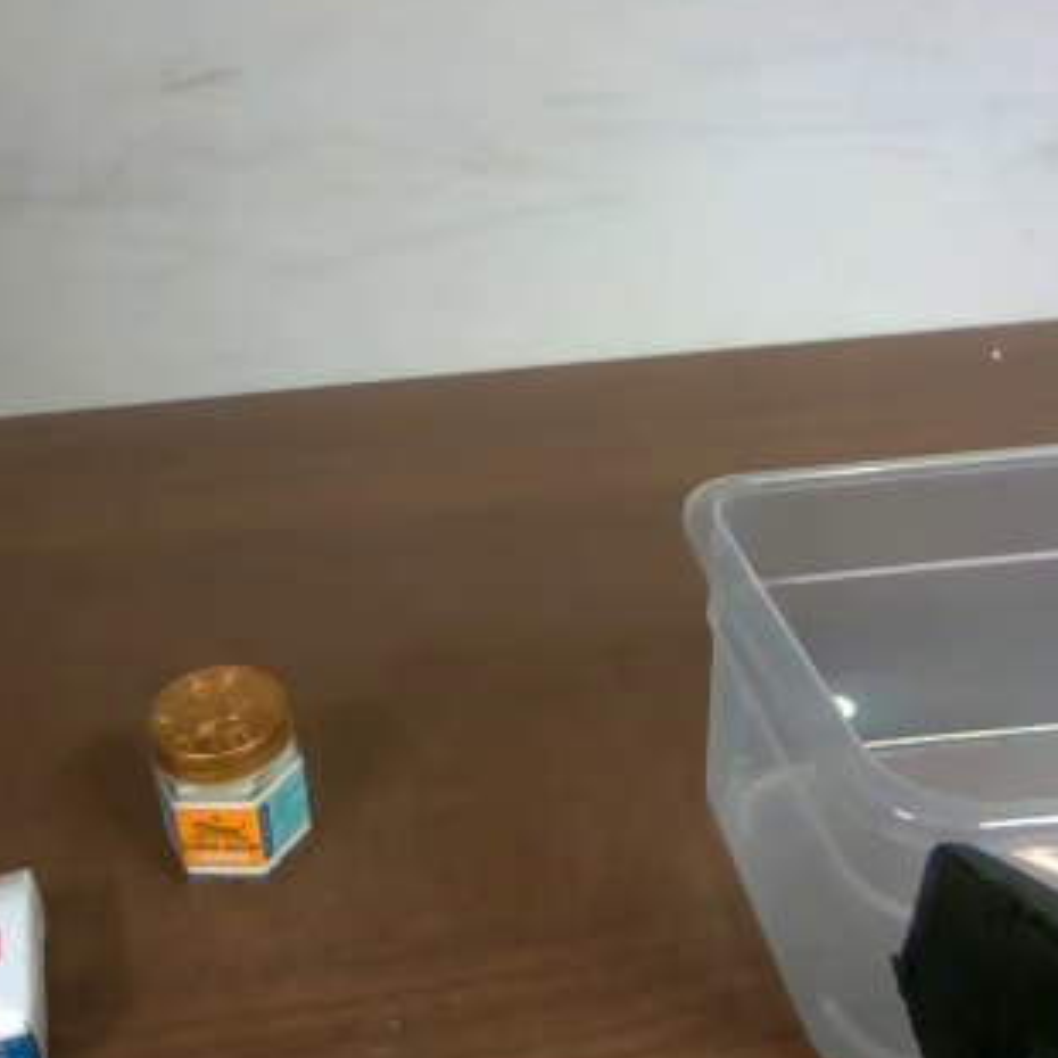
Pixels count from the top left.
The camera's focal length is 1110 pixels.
est. length of the jar (centimetres)	5.8
the jar width (centimetres)	3.8
the jar z-depth (centimetres)	29.7
